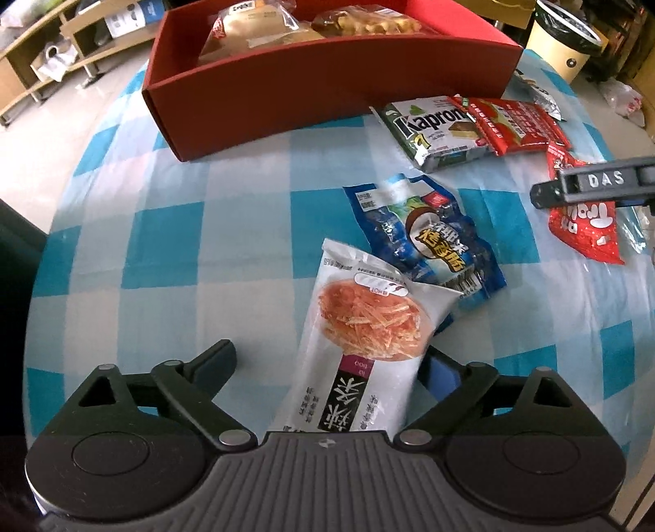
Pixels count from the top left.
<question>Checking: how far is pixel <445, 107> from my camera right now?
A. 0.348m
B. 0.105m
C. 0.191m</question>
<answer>C. 0.191m</answer>
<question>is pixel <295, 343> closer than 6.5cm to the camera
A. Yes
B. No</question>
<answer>B. No</answer>
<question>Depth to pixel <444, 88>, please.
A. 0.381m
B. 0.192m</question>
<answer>B. 0.192m</answer>
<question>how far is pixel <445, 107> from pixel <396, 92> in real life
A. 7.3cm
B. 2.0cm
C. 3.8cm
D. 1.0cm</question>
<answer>C. 3.8cm</answer>
